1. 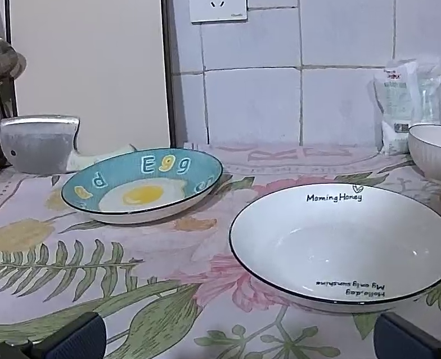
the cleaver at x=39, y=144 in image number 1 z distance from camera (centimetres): 62
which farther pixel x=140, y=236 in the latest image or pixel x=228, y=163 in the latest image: pixel x=228, y=163 in the latest image
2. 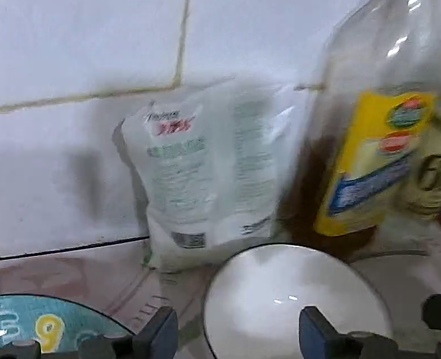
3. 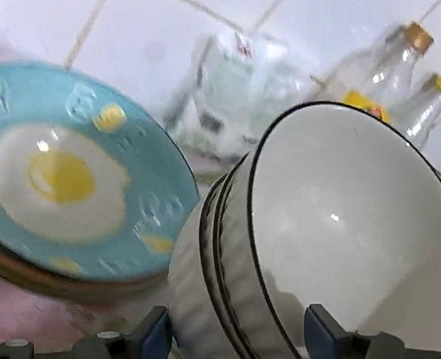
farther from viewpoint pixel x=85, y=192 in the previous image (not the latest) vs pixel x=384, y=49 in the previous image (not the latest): pixel x=85, y=192 in the previous image (not the latest)
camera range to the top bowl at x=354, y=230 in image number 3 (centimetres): 20
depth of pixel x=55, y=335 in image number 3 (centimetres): 21
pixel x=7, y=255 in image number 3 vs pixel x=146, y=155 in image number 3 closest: pixel x=7, y=255 in image number 3
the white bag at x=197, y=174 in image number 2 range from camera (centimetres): 27
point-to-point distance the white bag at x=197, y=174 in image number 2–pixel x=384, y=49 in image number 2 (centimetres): 15
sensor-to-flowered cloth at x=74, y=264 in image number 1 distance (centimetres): 38
